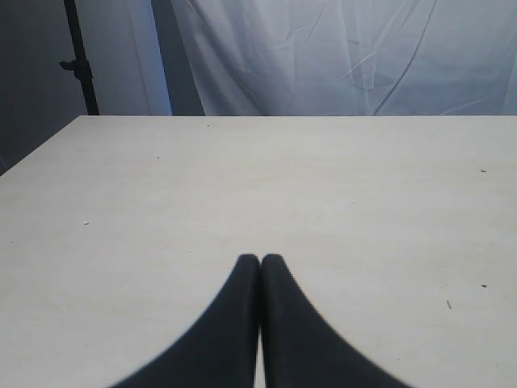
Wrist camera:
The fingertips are 6.7 in off the table.
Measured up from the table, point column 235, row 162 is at 0.0 in.
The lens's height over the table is 10.3 in.
